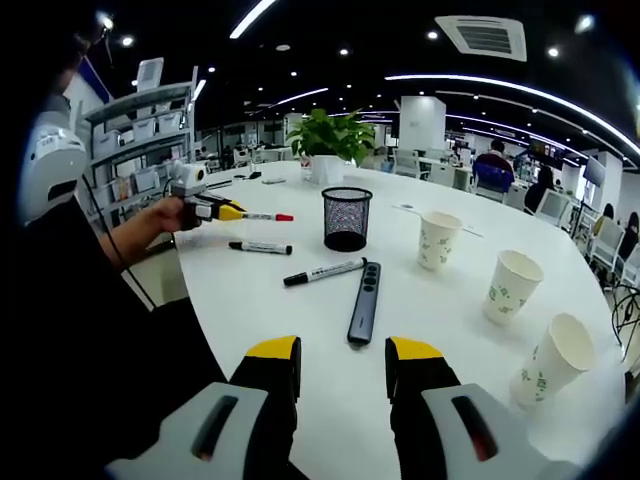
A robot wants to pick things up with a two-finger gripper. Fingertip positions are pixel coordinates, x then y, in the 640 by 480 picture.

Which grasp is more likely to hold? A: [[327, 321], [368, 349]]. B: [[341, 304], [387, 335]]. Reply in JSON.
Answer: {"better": "B", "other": "slips"}

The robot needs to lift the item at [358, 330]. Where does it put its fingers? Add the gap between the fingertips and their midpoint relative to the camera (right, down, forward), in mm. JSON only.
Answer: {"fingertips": [[351, 290], [385, 292]], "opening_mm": 47, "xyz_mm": [43, 64, 276]}

